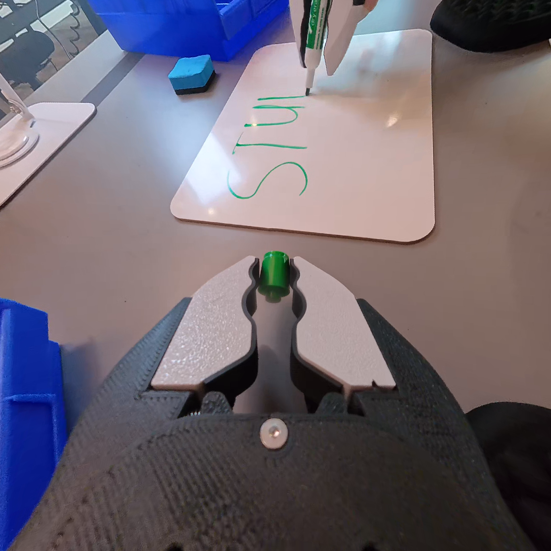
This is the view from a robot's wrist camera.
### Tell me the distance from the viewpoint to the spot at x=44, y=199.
27.1 cm

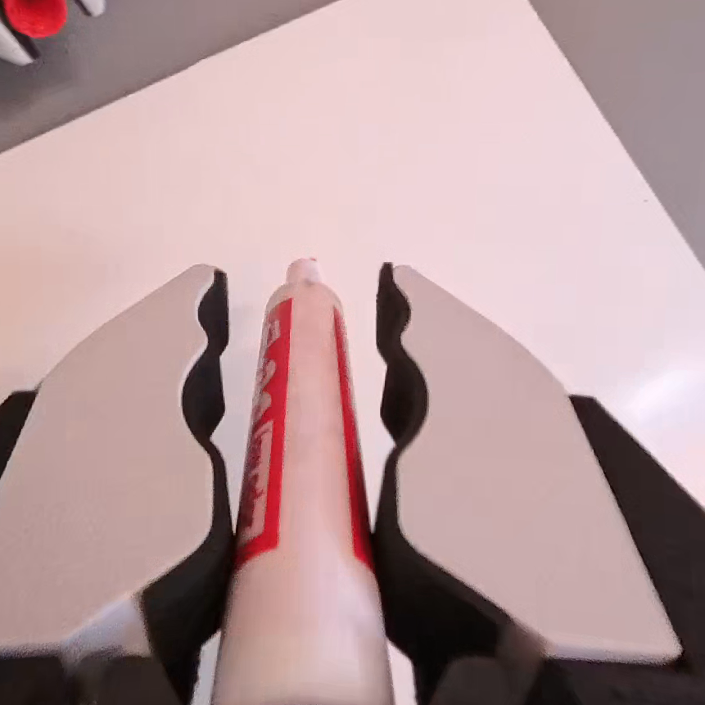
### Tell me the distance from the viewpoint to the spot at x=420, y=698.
17.7 cm

